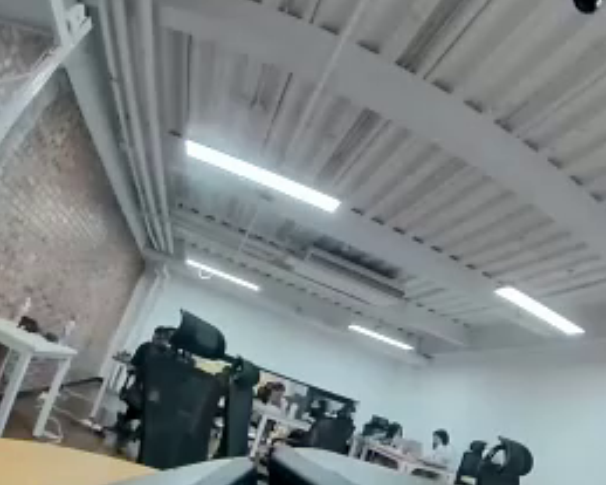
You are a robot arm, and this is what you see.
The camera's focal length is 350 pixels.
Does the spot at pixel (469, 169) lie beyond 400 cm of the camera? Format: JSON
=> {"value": false}
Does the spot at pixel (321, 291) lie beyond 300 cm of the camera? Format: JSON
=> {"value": true}
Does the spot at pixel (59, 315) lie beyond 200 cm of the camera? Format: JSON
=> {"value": true}
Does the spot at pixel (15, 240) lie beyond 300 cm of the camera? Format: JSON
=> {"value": false}
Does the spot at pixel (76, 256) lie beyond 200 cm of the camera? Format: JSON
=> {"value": true}
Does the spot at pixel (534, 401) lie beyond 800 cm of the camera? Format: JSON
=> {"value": false}
